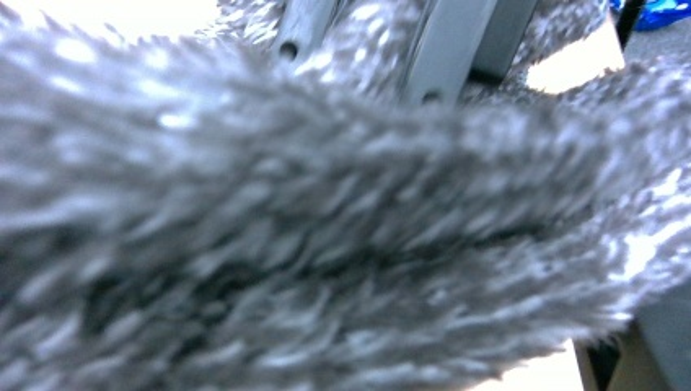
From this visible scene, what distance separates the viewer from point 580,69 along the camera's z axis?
208 mm

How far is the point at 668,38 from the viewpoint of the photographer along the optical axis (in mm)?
1028

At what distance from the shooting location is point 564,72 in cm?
20.9
